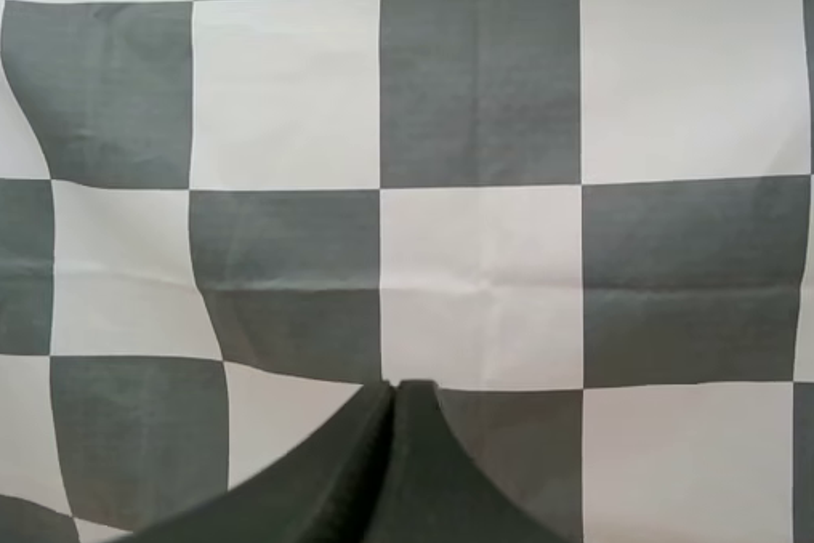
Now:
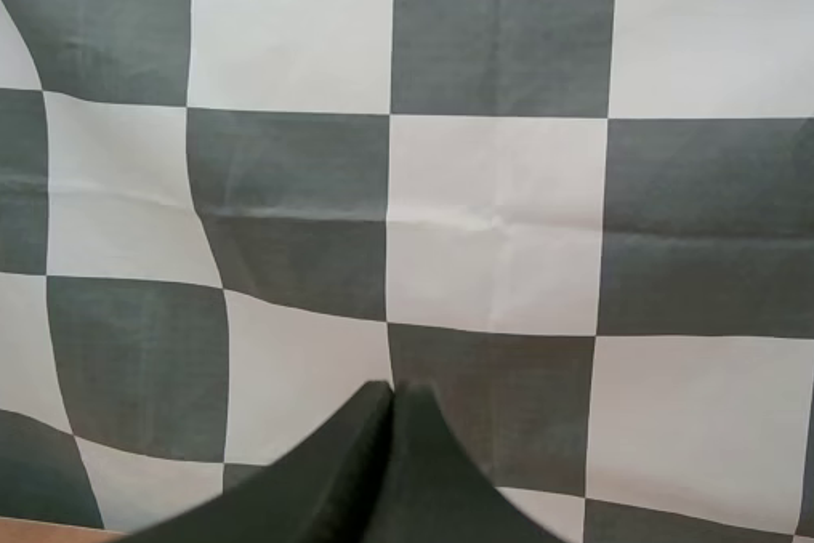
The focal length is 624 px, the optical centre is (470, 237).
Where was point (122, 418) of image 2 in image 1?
[122, 496]
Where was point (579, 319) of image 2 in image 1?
[565, 374]
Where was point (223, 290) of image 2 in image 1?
[223, 362]
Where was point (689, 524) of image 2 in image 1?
out of view
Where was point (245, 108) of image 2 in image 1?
[244, 188]
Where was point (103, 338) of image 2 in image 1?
[104, 416]
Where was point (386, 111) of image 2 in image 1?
[377, 186]
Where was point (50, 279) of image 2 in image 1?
[53, 359]
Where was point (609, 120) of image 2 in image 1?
[583, 186]
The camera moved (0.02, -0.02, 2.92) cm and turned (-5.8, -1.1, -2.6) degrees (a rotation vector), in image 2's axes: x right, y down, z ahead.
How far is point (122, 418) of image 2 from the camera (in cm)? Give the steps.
In image 1: (122, 496)
Lens distortion: small
Corrected for the turn = (122, 496) rotated by (5.8, 1.1, 2.6) degrees = (140, 408)
Disparity in x = 140 - 122 = 18 px
Pixels from centre = 140 - 470 = -330 px
Depth = (focal length * move right - pixels from centre * move ahead) / disparity = (624 * 0.02 - (-330) * 2.92) / 18 = (12.48 - (-963.6)) / 18 = 976.08 / 18 = 54.2 cm
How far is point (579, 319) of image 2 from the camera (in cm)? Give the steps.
In image 1: (565, 374)
Lens distortion: small
Corrected for the turn = (565, 374) rotated by (5.8, 1.1, 2.6) degrees = (571, 314)
Disparity in x = 571 - 579 = -8 px, too small to triangulate
Estimated depth ≈ 44.8 cm
